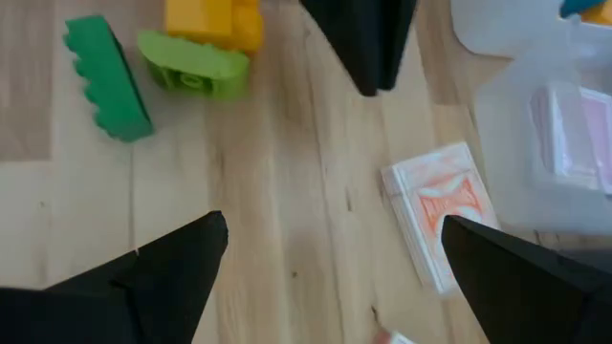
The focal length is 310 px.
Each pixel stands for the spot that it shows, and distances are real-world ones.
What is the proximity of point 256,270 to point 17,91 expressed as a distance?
178 mm

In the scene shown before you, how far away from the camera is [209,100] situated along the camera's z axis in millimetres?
209

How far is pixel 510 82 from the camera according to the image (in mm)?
226

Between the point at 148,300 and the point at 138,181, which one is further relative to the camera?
the point at 138,181

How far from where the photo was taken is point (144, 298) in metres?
0.06

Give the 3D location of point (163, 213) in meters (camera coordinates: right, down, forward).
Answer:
(-0.087, 0.025, 0.189)

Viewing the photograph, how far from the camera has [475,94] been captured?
263mm

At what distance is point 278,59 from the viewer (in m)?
0.23

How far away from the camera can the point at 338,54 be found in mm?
166

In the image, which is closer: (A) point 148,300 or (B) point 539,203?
(A) point 148,300

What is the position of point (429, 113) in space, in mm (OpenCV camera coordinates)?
(99, -48, 250)

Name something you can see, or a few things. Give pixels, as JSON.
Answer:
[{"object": "card pack", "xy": [440, 215]}]

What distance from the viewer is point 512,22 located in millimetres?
223

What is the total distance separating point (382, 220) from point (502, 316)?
0.14 metres

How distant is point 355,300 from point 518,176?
0.15 meters

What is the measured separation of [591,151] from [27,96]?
32.4 centimetres

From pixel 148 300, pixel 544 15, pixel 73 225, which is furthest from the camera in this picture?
pixel 544 15

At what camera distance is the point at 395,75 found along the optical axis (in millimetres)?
168
